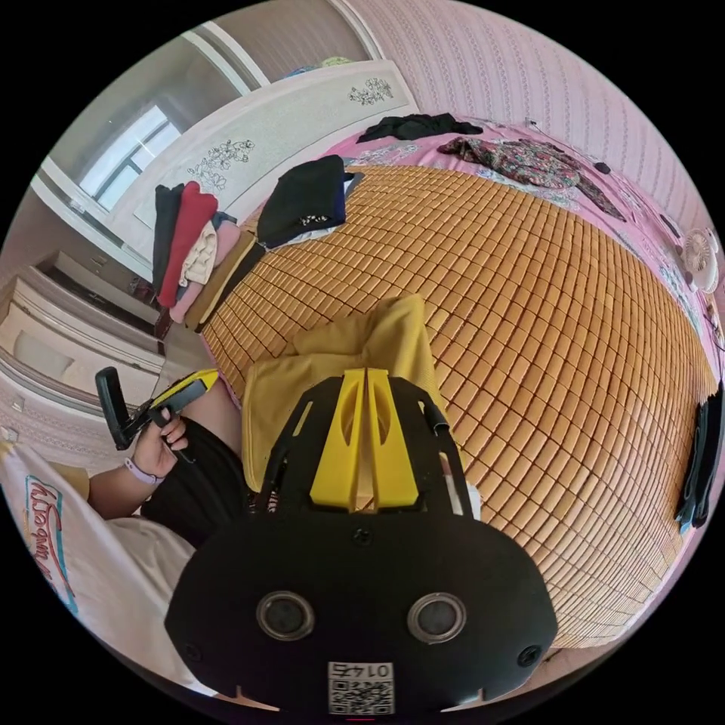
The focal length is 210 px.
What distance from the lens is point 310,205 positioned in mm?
380

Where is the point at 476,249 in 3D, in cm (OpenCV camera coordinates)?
(20.5, -21.4, 31.4)

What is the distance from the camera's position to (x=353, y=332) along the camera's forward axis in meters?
0.300

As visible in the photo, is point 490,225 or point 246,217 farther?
point 246,217

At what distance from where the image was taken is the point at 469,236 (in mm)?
327

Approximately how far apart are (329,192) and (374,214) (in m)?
0.128

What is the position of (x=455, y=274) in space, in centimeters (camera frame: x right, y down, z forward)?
(15.5, -15.6, 31.3)

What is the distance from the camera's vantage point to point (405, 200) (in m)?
0.410

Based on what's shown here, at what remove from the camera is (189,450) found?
28.5 cm

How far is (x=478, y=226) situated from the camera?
1.073 feet

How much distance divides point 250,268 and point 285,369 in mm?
399

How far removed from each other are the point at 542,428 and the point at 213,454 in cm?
52.7

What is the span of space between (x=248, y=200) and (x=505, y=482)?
1.163 meters

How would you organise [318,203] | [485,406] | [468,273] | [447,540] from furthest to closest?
[318,203] → [468,273] → [485,406] → [447,540]

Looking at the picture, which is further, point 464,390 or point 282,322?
point 282,322

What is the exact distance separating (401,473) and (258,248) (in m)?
0.635

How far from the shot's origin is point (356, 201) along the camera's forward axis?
1.538 ft

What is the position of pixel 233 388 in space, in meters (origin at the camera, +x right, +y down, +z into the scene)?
(-0.266, 0.042, 0.391)

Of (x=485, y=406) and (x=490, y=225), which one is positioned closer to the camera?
(x=485, y=406)

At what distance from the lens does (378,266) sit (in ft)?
1.195

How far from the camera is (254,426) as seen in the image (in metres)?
0.307

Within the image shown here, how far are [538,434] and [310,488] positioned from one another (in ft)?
0.947

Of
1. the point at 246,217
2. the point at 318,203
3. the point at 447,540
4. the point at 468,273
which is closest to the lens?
the point at 447,540
